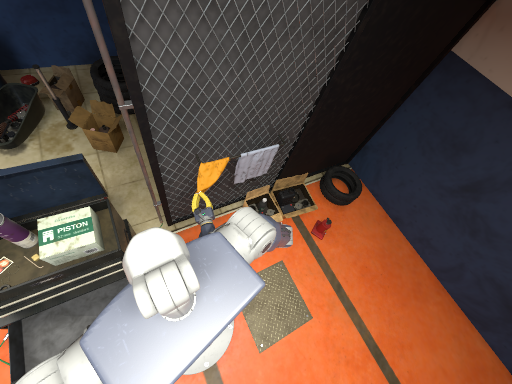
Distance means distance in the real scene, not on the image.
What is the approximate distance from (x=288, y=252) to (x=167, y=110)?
147.7 cm

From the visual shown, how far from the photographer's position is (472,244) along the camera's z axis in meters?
1.833

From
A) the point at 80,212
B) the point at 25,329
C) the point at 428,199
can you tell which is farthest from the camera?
the point at 428,199

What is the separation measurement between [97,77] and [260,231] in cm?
235.0

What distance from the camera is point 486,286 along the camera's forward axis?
1.835m

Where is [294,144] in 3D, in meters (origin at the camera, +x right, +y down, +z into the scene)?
(0.288, -0.355, 1.730)

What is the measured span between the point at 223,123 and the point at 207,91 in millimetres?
228

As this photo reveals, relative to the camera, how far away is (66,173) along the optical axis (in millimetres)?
871

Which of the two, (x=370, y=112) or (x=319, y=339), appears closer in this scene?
(x=319, y=339)

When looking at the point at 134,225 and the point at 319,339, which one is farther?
the point at 134,225

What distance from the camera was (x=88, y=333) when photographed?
38.4 cm

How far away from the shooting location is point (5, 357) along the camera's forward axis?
1.311 metres

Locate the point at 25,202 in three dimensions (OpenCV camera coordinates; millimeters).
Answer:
(-889, 41, 894)

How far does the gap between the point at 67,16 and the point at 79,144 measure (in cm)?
126.3

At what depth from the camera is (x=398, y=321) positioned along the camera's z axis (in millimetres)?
1889

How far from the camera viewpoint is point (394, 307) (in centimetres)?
194.1

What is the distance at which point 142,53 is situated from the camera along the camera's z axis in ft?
2.432

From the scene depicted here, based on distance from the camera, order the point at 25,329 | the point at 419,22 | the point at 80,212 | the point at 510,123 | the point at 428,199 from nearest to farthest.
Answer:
the point at 80,212
the point at 25,329
the point at 419,22
the point at 510,123
the point at 428,199

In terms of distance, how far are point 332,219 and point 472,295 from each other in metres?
1.268

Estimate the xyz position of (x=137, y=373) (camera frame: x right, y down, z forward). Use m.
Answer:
(-0.190, 0.291, 0.372)

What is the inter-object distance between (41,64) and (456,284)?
4.543 metres

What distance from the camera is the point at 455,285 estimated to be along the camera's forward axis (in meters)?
2.041

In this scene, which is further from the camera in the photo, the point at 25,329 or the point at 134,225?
the point at 134,225
